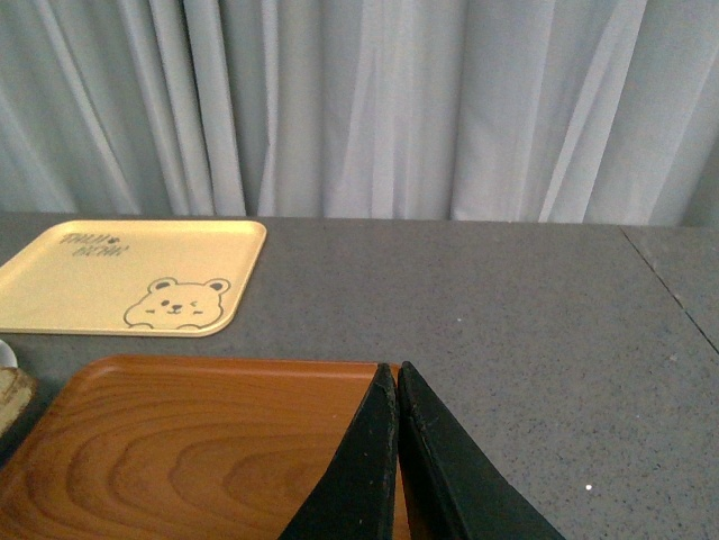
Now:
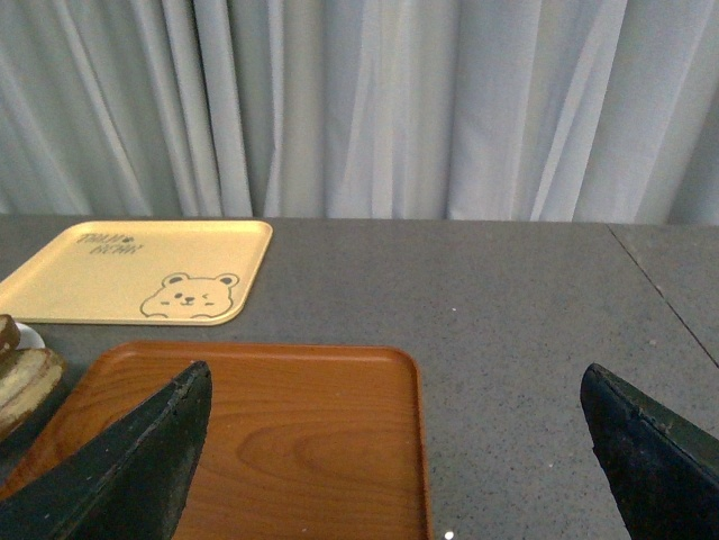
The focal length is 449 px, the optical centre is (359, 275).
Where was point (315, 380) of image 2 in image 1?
[310, 400]
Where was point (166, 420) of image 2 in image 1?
on the gripper
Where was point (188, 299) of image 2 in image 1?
[175, 307]
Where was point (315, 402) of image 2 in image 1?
[309, 425]
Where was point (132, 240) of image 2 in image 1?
[117, 241]
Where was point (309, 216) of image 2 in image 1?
[306, 215]
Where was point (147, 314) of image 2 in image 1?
[131, 323]
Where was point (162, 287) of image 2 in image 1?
[148, 293]
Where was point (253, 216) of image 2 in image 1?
[246, 215]
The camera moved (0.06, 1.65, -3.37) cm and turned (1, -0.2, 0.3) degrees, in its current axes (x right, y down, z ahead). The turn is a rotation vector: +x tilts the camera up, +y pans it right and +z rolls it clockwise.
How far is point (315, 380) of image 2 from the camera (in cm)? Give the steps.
Match in image 1: (310, 400)
Lens distortion: small
Without the rotation = (310, 400) rotated by (-1, 0.2, -0.3) degrees = (312, 409)
Parallax in y = 409 − 380 = 29 px
Pixels from centre = 409 − 275 = 134 px
Depth = (focal length × move down − pixels from centre × move ahead) / parallax = (449 × 1.65 − 134 × (-3.37)) / 29 = (740.85 − (-451.58)) / 29 = 1192.43 / 29 = 41.1 cm
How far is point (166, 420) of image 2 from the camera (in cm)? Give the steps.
Match in image 1: it moves with the camera, so can't triangulate
Depth ≈ 7.9 cm
